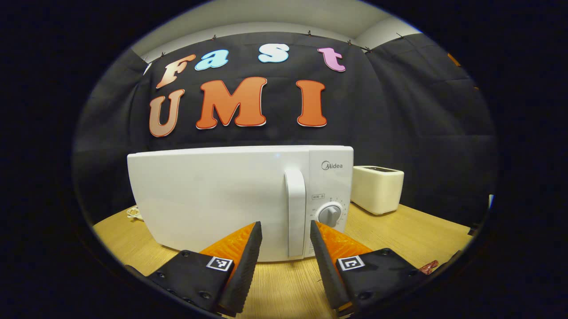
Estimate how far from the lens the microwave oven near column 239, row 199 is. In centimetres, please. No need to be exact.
19 centimetres
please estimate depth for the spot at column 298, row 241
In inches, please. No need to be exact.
8 inches
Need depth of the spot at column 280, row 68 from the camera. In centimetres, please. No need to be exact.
64 centimetres
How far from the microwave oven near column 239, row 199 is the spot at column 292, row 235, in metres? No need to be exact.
0.10 metres
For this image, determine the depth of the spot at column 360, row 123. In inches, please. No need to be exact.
28 inches
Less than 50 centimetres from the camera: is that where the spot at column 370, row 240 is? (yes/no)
yes
